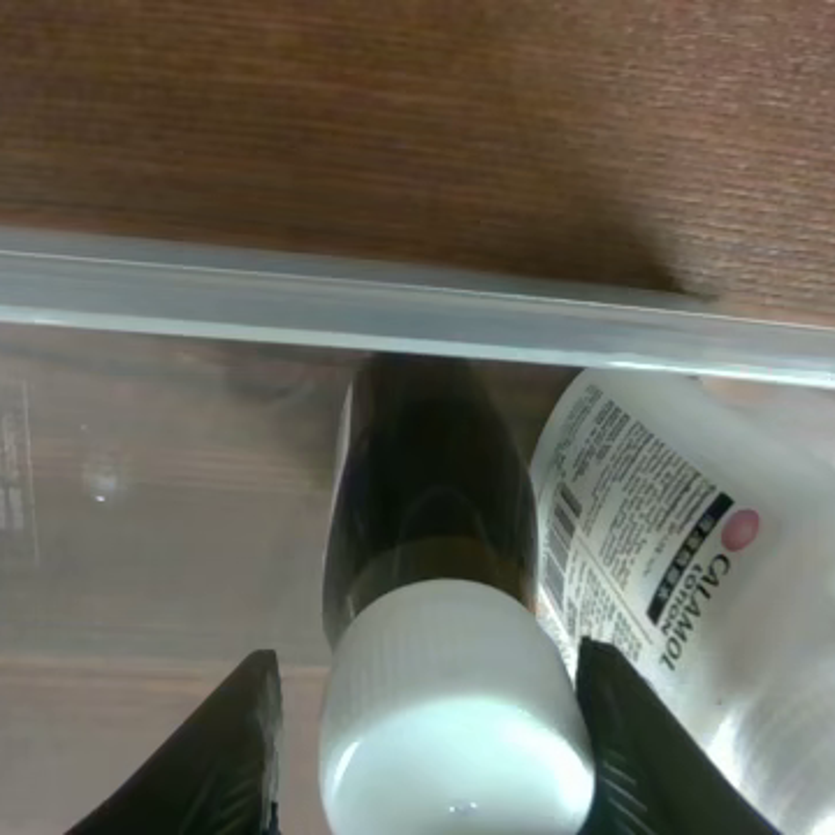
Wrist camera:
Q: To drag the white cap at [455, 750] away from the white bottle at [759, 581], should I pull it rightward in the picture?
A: no
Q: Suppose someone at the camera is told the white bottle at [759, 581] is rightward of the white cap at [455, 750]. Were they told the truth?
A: yes
